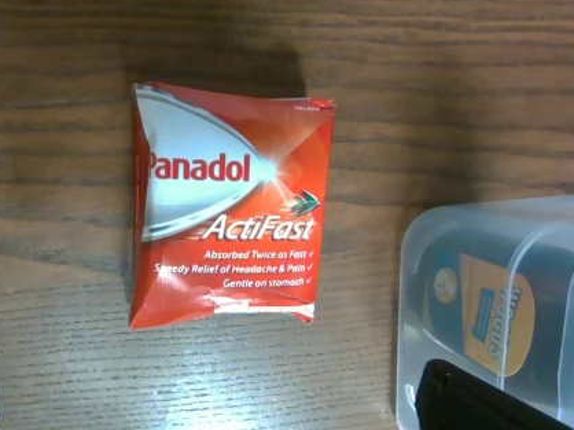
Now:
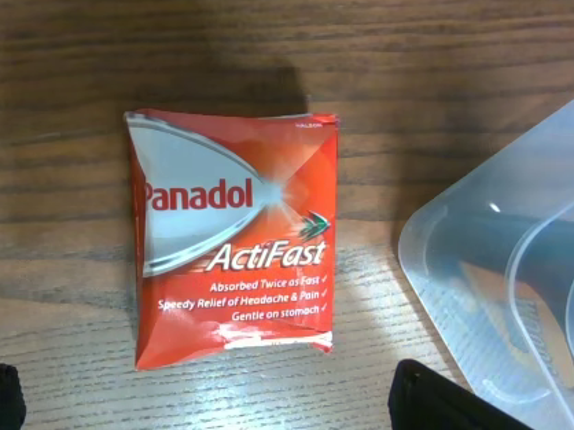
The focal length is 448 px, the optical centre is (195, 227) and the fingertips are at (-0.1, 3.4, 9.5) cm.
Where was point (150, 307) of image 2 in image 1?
[146, 269]
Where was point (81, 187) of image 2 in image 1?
[85, 153]
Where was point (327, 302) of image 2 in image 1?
[312, 276]
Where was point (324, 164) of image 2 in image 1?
[319, 146]
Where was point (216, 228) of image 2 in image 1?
[213, 199]
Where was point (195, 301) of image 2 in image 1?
[190, 266]
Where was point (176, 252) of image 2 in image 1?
[175, 219]
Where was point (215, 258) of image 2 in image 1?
[211, 227]
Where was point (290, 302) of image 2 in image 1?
[278, 273]
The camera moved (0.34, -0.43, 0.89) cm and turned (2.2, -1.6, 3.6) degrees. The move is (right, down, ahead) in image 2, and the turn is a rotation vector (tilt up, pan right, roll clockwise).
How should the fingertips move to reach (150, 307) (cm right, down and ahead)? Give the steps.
Match in image 1: (146, 269)
Lens distortion: small
Corrected for the turn = (146, 269) rotated by (-2.2, 1.6, -3.6) degrees = (162, 289)
Parallax in y = 289 - 307 = -18 px
Pixels from centre = 289 - 227 = 62 px
Depth = (focal length * move down - pixels from centre * move ahead) / parallax = (448 * (-0.43) - 62 * 0.89) / (-18) = (-192.64 - 55.18) / (-18) = -247.82 / (-18) = 13.8 cm
Right of the camera = (x - centre x) * depth / focal length = (150 - 195) * 13.8 / 448 = -1.4 cm
Down from the camera = (y - centre y) * depth / focal length = (307 - 227) * 13.8 / 448 = 2.5 cm
Offset = (right, down, depth) - fingertips = (-1.4, 2.5, 13.8) - (-0.1, 3.4, 9.5) = (-1.3, -0.9, 4.3) cm
Between the fingers? no
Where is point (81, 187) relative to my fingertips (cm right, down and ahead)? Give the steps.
Match in image 1: (85, 153)
Lens distortion: small
Corrected for the turn = (85, 153) rotated by (-2.2, 1.6, -3.6) degrees = (95, 178)
Parallax in x = 95 - 81 = 14 px
Pixels from centre = 95 - 195 = -100 px
Depth = (focal length * move right - pixels from centre * move ahead) / parallax = (448 * 0.34 - (-100) * 0.89) / 14 = (152.32 - (-89)) / 14 = 241.32 / 14 = 17.2 cm
Right of the camera = (x - centre x) * depth / focal length = (81 - 195) * 17.2 / 448 = -4.4 cm
Down from the camera = (y - centre y) * depth / focal length = (187 - 227) * 17.2 / 448 = -1.5 cm
Offset = (right, down, depth) - fingertips = (-4.4, -1.5, 17.2) - (-0.1, 3.4, 9.5) = (-4.3, -4.9, 7.7) cm
Between the fingers? no
